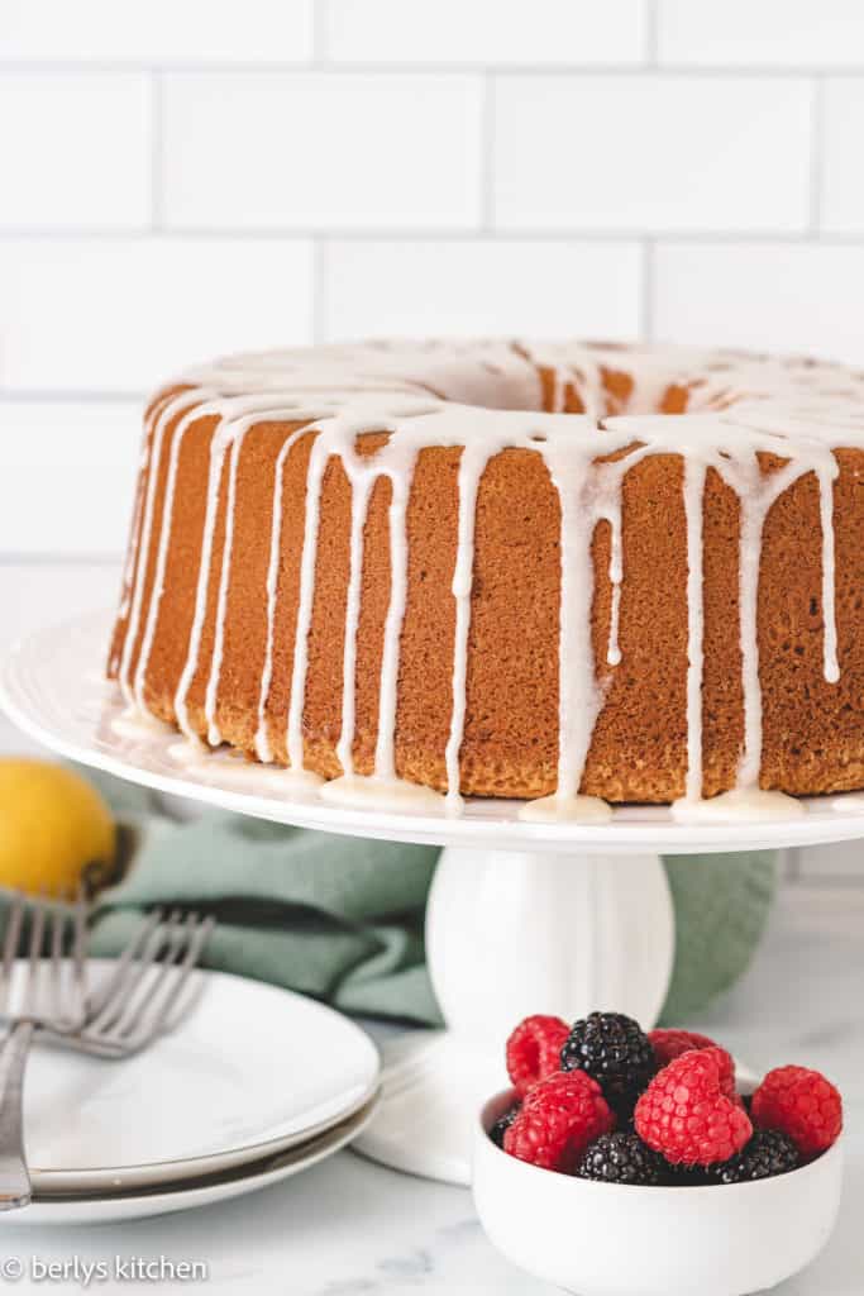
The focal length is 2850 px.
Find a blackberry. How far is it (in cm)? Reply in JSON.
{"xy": [611, 1058], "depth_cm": 66.7}
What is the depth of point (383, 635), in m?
0.694
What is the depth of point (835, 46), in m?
0.956
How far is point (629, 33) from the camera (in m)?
0.956
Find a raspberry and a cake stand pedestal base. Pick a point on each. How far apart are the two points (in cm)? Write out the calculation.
Raspberry: at (693, 1111), depth ≈ 63.9 cm
Cake stand pedestal base: at (511, 977), depth ≈ 77.7 cm
Gap across the image ≈ 3.9 cm
Depth gap = 77.7 − 63.9 = 13.8 cm
Distance = √(gap across the image² + depth gap²) = √(3.9² + 13.8²) = 14.3 cm
